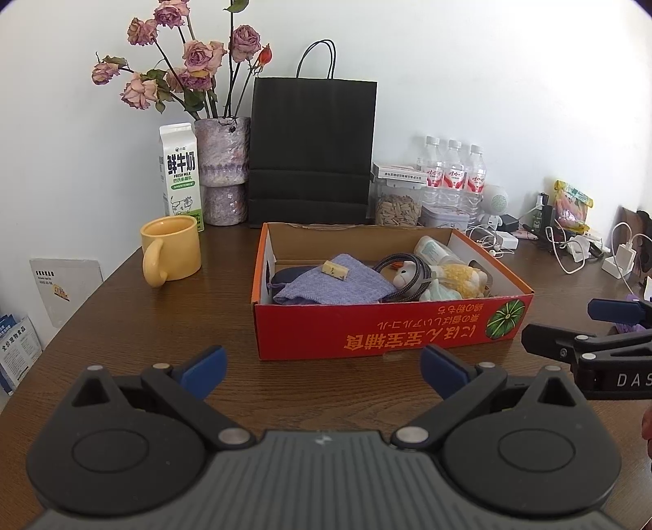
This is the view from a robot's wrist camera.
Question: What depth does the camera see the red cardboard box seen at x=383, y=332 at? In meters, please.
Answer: 0.295

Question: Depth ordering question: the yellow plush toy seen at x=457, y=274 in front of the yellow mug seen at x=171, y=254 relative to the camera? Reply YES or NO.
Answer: YES

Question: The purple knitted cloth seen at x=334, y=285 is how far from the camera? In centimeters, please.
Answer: 35.4

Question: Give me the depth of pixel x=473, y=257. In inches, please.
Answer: 17.4

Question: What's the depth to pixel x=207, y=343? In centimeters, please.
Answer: 31.7

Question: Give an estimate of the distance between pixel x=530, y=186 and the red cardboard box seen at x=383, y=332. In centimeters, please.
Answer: 77.0

